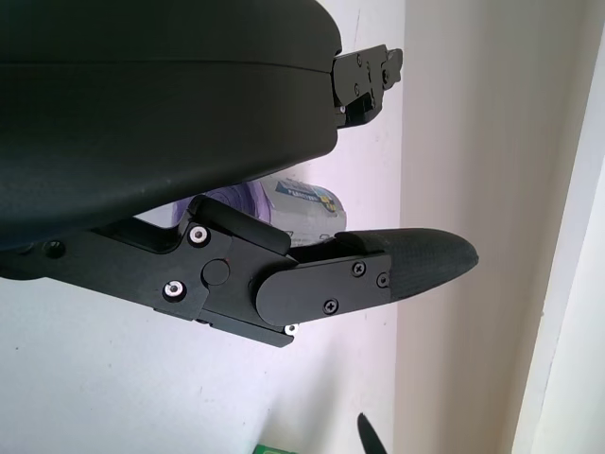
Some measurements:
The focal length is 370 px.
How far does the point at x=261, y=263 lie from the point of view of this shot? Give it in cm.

8.4 cm

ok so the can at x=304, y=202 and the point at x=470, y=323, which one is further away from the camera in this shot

The point at x=470, y=323

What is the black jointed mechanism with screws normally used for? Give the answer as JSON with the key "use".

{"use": "grasping and holding objects"}

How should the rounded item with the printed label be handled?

Grip it gently, avoid crushing it

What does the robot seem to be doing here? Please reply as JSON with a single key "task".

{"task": "reaching toward or gripping an item on a white surface"}

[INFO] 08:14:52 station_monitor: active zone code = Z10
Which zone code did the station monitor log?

Z10

